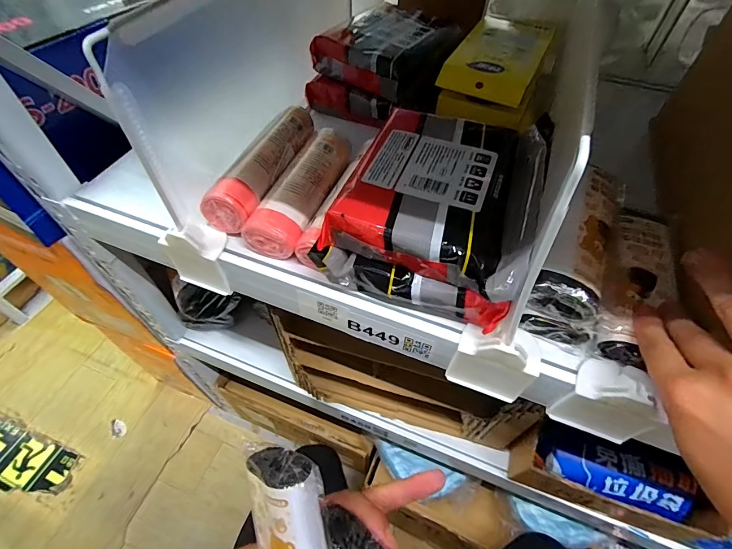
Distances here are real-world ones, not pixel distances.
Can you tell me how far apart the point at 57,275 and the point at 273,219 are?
439 mm

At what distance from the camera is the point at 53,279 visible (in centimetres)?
56.5

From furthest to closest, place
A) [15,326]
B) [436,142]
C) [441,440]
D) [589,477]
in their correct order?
[15,326]
[441,440]
[589,477]
[436,142]

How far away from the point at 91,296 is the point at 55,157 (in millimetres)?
298

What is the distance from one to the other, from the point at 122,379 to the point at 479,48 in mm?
1118

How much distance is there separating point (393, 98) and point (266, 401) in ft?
1.949

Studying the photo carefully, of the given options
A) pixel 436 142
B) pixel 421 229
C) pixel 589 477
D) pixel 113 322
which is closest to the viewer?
pixel 421 229

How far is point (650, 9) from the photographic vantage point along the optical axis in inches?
23.29

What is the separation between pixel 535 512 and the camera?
580 millimetres

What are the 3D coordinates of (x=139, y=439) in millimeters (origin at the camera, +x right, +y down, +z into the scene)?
(-565, 411, 943)

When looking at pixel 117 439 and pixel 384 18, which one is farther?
pixel 117 439

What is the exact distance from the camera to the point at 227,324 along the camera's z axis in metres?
0.617

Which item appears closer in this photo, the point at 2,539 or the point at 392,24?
the point at 392,24

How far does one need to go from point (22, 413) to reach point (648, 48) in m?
1.553

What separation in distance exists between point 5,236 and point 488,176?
0.622 meters

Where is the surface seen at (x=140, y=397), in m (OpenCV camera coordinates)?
(-0.594, 0.324, 0.998)

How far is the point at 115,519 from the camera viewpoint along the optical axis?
2.704 feet

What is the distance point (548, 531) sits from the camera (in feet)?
1.841

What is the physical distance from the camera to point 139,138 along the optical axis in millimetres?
258

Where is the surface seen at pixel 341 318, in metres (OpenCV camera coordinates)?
(-0.021, 0.039, 0.331)

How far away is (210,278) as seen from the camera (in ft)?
1.181

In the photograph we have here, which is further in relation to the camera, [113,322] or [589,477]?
[113,322]

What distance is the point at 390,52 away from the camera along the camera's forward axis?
408 mm
